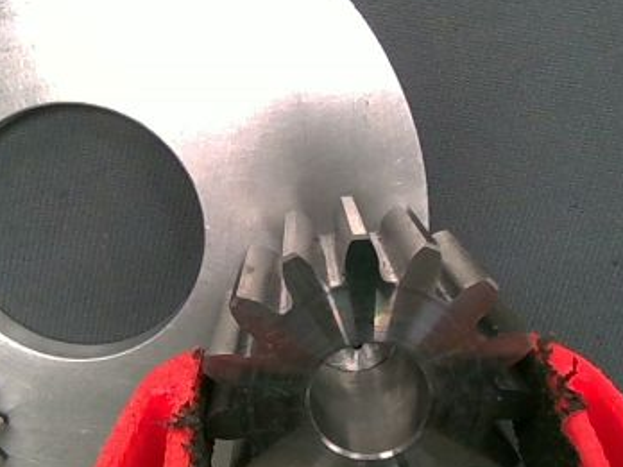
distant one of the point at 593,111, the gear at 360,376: point at 593,111
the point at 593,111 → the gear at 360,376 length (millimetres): 83
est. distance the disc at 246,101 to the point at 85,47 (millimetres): 32
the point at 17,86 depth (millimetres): 129
